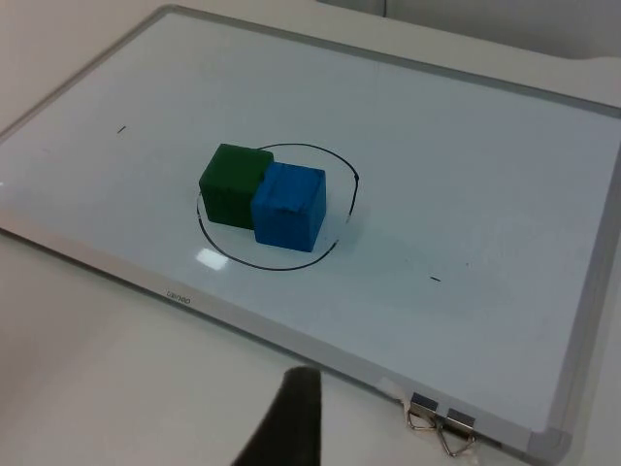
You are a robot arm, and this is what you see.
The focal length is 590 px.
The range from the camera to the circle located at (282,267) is 48 centimeters.
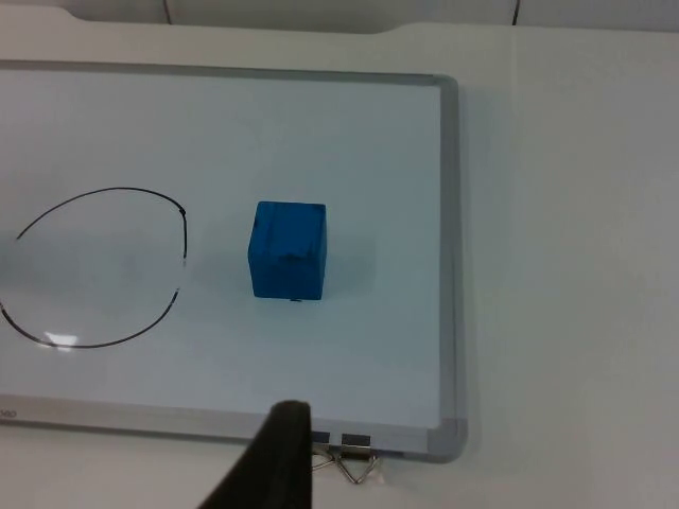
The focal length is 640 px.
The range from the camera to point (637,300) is 46 centimeters.
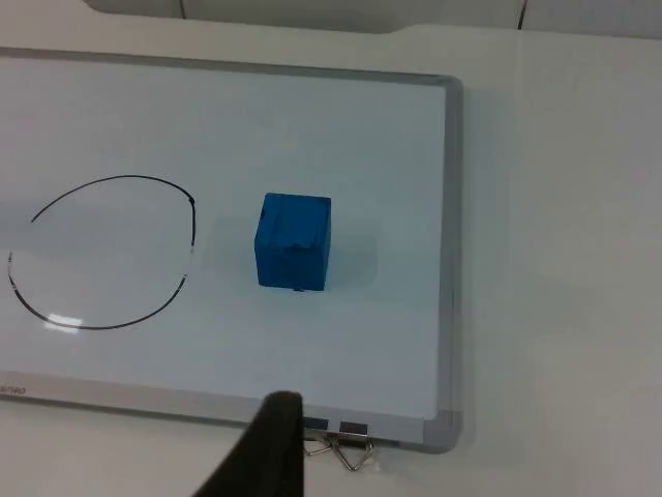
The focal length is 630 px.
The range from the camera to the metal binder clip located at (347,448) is 39 centimeters.
